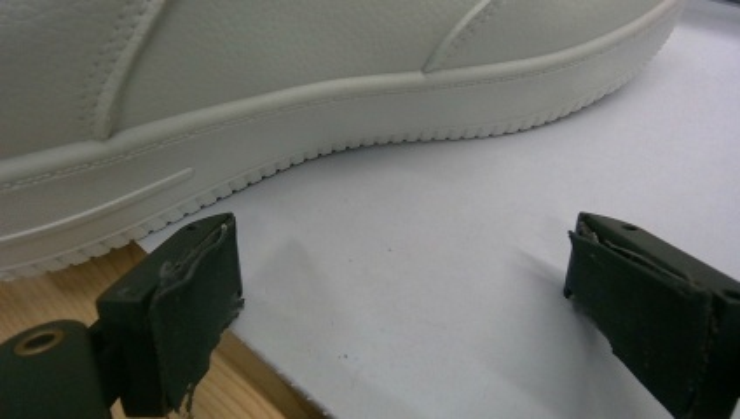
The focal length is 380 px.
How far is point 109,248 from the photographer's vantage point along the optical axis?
116 millimetres

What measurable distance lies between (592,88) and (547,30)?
4.0 cm

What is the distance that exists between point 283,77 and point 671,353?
10.1cm

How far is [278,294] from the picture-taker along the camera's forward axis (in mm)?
103

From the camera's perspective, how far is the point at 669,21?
141 millimetres

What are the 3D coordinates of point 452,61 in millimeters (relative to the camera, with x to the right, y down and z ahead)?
(25, -43, 111)

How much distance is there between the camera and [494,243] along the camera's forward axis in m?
0.111

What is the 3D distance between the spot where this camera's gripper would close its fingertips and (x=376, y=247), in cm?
0.8

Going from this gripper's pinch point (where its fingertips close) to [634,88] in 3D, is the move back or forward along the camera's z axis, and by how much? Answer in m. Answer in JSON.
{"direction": "forward", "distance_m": 0.042}

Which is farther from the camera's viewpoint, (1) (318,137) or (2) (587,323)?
(1) (318,137)

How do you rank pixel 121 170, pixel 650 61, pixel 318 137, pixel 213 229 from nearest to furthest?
pixel 213 229
pixel 121 170
pixel 318 137
pixel 650 61

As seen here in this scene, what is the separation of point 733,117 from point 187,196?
19.6 centimetres

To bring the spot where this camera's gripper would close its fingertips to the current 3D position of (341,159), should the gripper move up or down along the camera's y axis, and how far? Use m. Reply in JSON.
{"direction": "up", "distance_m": 0.024}

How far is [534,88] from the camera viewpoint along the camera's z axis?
0.417 ft

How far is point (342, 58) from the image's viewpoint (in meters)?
0.102

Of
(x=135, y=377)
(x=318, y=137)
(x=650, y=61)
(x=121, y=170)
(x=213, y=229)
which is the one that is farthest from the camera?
(x=650, y=61)

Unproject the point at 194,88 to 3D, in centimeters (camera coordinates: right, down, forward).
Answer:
(-4.4, -3.0, 9.5)

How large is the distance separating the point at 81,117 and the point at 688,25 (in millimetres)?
251

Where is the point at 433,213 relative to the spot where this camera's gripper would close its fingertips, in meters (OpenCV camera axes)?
(0.011, -0.005, 0.006)

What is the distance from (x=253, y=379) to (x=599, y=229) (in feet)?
0.283

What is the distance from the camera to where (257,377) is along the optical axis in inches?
3.64

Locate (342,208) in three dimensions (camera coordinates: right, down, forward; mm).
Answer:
(-8, 0, 120)

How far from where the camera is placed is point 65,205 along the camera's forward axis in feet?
0.329

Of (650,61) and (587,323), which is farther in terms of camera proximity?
(650,61)

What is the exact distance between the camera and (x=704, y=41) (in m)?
0.174

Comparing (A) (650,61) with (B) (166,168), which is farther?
(A) (650,61)

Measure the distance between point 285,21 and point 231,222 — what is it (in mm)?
49
